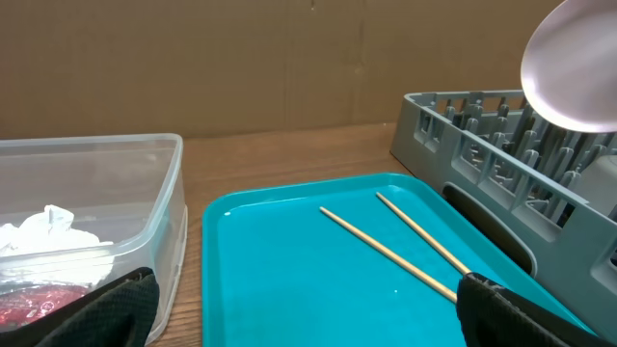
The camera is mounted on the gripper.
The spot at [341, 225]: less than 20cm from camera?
No
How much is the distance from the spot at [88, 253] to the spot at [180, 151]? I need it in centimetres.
14.2cm
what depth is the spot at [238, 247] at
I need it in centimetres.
34.4cm
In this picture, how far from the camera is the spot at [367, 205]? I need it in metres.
0.418m
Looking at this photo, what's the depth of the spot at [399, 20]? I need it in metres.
0.589m
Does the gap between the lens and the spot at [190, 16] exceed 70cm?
No
